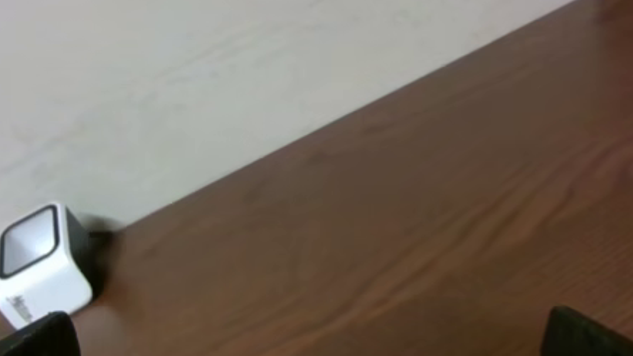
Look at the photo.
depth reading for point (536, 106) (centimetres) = 45.5
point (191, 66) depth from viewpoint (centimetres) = 54.6
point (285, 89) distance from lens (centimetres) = 58.1
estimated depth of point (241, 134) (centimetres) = 59.0
